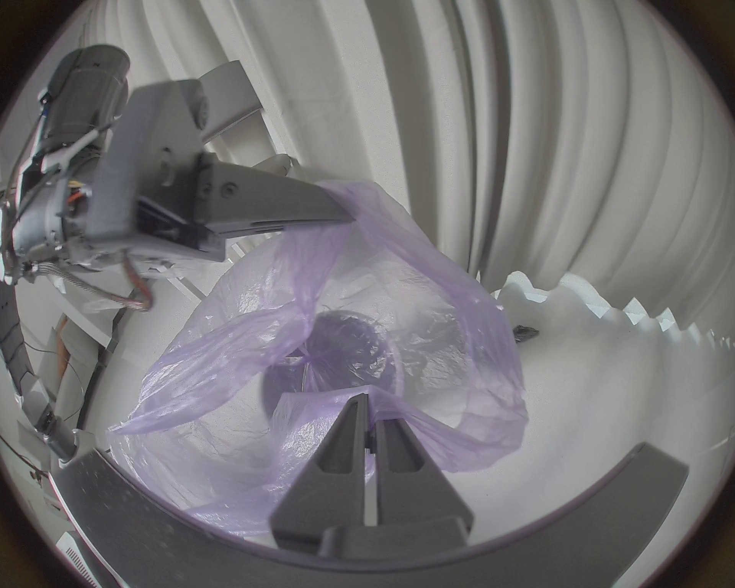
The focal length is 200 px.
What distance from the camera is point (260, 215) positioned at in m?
0.075

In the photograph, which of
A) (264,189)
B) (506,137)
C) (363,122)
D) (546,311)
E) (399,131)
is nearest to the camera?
(264,189)

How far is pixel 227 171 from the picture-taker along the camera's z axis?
64mm

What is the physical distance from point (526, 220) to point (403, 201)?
0.840 feet

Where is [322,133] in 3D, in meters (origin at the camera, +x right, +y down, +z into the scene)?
(-0.096, -0.345, 0.345)

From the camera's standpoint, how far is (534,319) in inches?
17.26

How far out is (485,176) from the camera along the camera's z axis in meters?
0.264

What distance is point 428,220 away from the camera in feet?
1.465

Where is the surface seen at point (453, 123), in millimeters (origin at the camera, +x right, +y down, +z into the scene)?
(125, -251, 219)

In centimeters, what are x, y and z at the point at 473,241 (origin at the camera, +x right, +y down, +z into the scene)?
(21.9, -11.1, 37.2)

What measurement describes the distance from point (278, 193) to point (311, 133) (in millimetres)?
403

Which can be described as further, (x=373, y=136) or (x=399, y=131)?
(x=373, y=136)

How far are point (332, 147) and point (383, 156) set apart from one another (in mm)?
122

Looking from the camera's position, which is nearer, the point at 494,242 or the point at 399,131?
the point at 399,131

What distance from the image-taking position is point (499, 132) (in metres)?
0.217

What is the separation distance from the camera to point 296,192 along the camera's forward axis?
0.083 metres

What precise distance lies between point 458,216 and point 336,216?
32.2 cm

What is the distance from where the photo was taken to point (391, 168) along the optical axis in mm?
357

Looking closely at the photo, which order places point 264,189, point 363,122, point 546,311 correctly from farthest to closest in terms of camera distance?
point 546,311
point 363,122
point 264,189

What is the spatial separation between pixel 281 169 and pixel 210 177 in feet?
0.998

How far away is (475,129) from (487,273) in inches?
12.38

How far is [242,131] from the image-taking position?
1.530 ft

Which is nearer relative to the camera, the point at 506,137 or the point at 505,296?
the point at 506,137
